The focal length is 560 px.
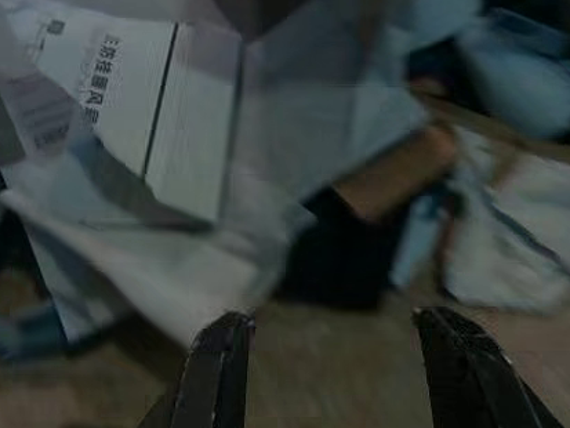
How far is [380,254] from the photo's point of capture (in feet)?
0.664

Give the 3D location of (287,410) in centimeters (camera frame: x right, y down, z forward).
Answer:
(0.1, 6.8, 18.9)

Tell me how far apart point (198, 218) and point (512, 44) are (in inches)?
7.18

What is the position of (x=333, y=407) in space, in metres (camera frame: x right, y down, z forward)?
(0.016, 0.066, 0.188)

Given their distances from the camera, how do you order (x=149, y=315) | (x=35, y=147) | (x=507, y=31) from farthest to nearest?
(x=507, y=31) → (x=35, y=147) → (x=149, y=315)

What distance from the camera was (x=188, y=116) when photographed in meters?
0.209

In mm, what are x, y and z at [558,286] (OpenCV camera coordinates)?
(102, 27, 208)

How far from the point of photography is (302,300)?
218mm

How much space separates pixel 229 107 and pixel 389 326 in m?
0.103

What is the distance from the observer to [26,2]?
208 mm

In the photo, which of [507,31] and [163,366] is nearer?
[163,366]

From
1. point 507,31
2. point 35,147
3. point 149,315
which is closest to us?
point 149,315

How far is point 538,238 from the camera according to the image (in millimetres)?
213

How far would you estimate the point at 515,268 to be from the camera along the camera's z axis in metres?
0.212

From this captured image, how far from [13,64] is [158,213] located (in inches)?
3.75

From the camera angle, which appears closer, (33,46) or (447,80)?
(33,46)

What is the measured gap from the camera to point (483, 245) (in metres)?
0.217

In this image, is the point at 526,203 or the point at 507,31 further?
the point at 507,31

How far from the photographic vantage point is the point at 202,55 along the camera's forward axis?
0.224 meters

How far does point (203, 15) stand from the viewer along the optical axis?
0.239 metres

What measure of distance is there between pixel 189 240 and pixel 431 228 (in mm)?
96

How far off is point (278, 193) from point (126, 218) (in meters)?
0.056
